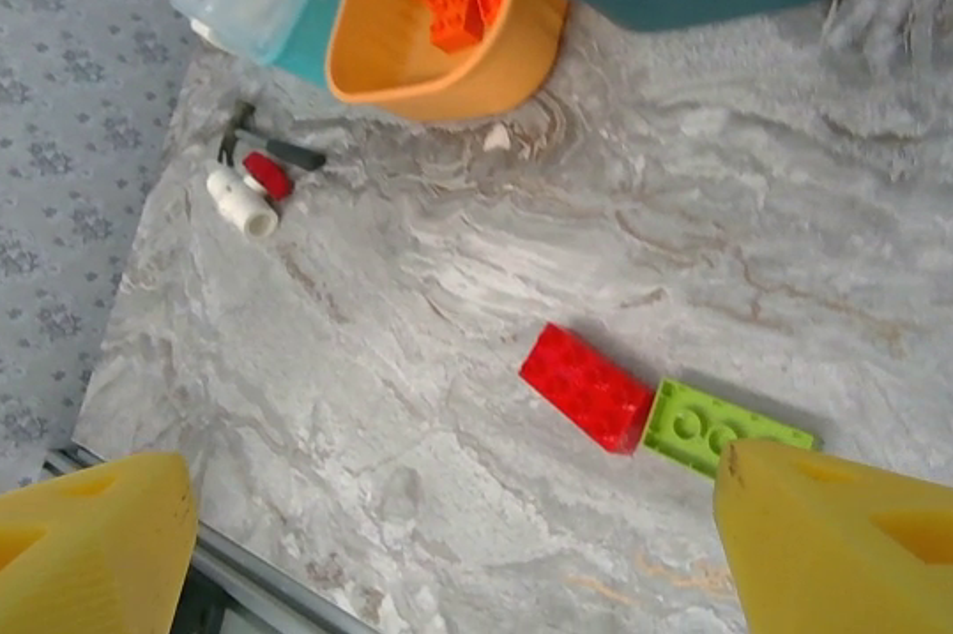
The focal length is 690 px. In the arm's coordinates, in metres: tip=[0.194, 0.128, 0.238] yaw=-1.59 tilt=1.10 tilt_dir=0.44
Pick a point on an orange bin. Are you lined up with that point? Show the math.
Orange bin: pixel (382, 60)
Where the gripper would land if it went straight down: (878, 528)
Error right in the image ≈ -0.230 m
Error up in the image ≈ 0.326 m
Image right, in the arm's axes = (cos(yaw), sin(yaw)) = (cos(-1.59), sin(-1.59)) = (-0.019, -1.000)
Image up, in the arm's axes = (-sin(yaw), cos(yaw)) = (1.000, -0.019)
Move = error right * image right + error up * image up = -0.230 * (-0.019, -1.000) + 0.326 * (1.000, -0.019) = (0.330, 0.224) m
Goal = tip + move = (0.194, 0.128) + (0.330, 0.224) = (0.524, 0.352) m
Distance to move = sqrt(0.330^2 + 0.224^2) = 0.399 m
Lined up (within 0.02 m)? 0.399 >= 0.02, so no
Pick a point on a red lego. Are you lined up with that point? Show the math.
Red lego: pixel (607, 401)
Where the gripper would land if it went straight down: (878, 528)
Error right in the image ≈ -0.089 m
Error up in the image ≈ 0.056 m
Image right, in the arm's axes = (cos(yaw), sin(yaw)) = (cos(-1.59), sin(-1.59)) = (-0.019, -1.000)
Image up, in the arm's axes = (-sin(yaw), cos(yaw)) = (1.000, -0.019)
Move = error right * image right + error up * image up = -0.089 * (-0.019, -1.000) + 0.056 * (1.000, -0.019) = (0.058, 0.088) m
Goal = tip + move = (0.194, 0.128) + (0.058, 0.088) = (0.252, 0.216) m
Distance to move = sqrt(0.058^2 + 0.088^2) = 0.105 m
Lined up (within 0.02 m)? 0.105 >= 0.02, so no
